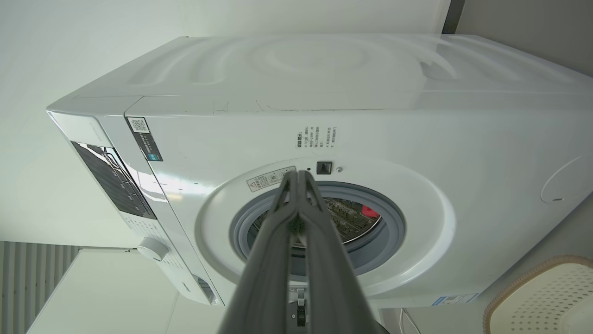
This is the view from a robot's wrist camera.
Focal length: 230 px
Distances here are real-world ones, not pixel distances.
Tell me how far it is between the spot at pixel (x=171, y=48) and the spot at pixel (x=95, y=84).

Around 9.9 in

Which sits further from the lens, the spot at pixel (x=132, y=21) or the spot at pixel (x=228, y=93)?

The spot at pixel (x=132, y=21)

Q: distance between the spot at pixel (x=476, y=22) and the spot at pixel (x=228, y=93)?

Around 30.5 in

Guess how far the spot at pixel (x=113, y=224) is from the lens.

Around 52.0 in

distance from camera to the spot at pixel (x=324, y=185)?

Around 14.2 in

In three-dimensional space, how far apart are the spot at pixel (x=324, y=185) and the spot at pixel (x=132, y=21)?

Around 31.7 in

